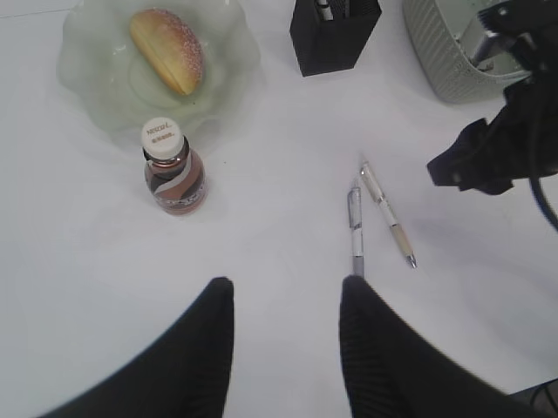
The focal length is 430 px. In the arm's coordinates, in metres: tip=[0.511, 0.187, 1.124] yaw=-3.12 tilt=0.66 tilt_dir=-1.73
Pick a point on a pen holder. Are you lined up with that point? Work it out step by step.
Pen holder: at (336, 40)
Where the gripper would land if lowered straight down: (236, 314)
Gap right in the image ≈ 0.101 m
Gap up in the image ≈ 0.302 m
Image right, in the arm's axes = (cos(yaw), sin(yaw)) = (cos(-3.12), sin(-3.12)) = (-1.000, -0.022)
Image up, in the arm's axes = (-sin(yaw), cos(yaw)) = (0.022, -1.000)
Move = gap right × image right + gap up × image up = 0.101 × (-1.000, -0.022) + 0.302 × (0.022, -1.000) = (-0.094, -0.304) m
Target = tip + move = (0.511, 0.187) + (-0.094, -0.304) = (0.417, -0.117) m
Distance to move = √((-0.094)² + (-0.304)²) = 0.318 m
Lined up (within 0.02 m)? 0.318 ≥ 0.02, so no
